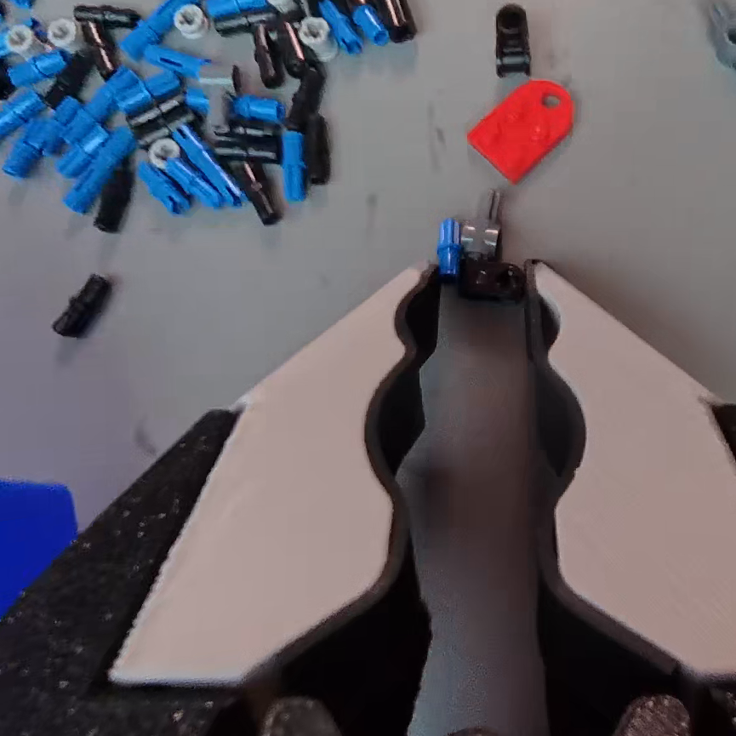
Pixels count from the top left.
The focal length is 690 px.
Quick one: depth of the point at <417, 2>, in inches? 6.7
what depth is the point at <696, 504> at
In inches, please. 3.0
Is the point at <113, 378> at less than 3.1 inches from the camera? no
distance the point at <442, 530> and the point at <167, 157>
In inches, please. 4.5
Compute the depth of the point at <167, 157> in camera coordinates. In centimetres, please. 18.1
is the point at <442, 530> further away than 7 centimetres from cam yes
